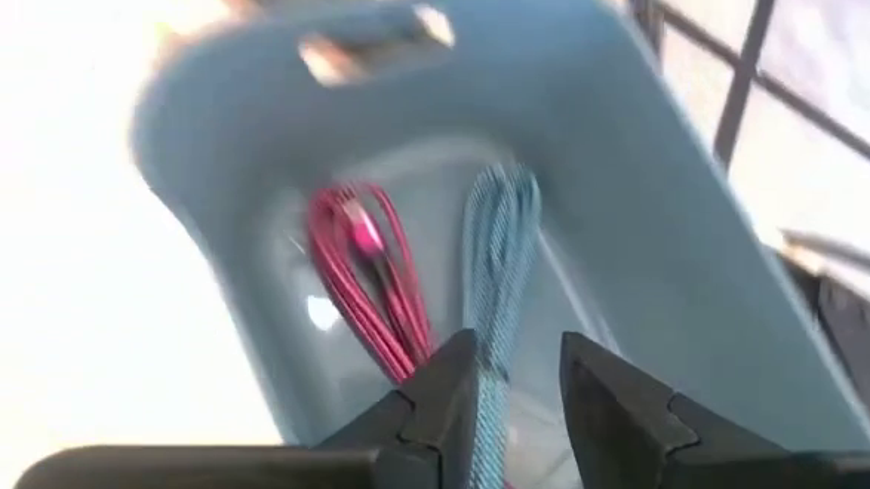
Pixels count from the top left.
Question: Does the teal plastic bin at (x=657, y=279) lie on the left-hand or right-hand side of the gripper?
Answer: right

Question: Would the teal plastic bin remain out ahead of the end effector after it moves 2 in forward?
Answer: Yes

